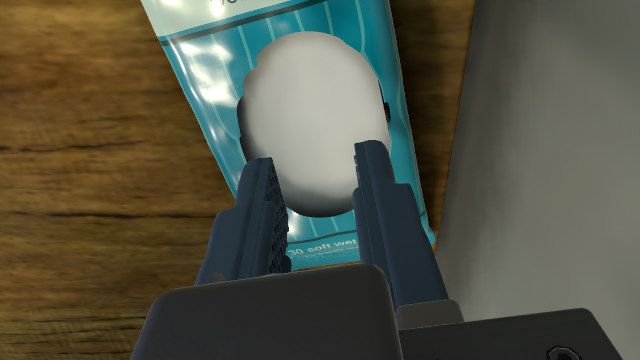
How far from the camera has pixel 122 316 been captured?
1.050 feet

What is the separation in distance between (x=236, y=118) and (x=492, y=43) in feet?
0.518

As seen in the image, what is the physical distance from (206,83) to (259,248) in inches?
3.84

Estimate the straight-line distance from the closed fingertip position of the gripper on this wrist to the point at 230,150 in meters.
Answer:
0.061

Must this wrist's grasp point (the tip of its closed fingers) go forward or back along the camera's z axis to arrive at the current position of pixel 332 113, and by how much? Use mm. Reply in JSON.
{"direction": "forward", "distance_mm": 44}

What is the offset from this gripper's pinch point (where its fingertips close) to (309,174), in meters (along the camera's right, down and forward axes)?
(-0.005, -0.004, 0.063)

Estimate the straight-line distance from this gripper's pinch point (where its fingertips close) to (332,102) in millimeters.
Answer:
55

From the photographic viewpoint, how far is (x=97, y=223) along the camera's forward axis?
27.1 cm

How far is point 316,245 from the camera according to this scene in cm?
23.9

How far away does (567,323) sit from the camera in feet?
0.220

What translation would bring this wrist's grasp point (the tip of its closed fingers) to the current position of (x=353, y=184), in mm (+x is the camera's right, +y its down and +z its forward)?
(18, 2, 67)

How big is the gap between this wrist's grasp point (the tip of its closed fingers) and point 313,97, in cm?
5.6

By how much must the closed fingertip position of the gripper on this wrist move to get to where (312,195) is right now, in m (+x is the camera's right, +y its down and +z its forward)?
(-0.004, 0.007, 0.070)

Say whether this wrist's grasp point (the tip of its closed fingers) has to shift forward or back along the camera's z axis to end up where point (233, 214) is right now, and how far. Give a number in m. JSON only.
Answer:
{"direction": "back", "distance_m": 0.034}

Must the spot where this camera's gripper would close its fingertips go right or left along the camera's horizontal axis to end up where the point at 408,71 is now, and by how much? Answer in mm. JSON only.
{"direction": "right", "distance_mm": 44}

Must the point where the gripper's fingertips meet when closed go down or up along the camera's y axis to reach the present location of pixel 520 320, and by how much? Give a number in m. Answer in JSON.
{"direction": "down", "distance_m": 0.022}

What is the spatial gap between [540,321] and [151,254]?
10.33 inches

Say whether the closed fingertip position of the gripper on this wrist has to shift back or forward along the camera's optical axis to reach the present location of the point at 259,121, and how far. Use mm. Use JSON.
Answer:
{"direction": "forward", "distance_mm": 44}

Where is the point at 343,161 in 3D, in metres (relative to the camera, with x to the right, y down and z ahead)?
(0.012, -0.009, 0.217)

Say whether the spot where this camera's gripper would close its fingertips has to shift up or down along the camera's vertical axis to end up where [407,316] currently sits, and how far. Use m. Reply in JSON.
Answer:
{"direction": "down", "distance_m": 0.026}
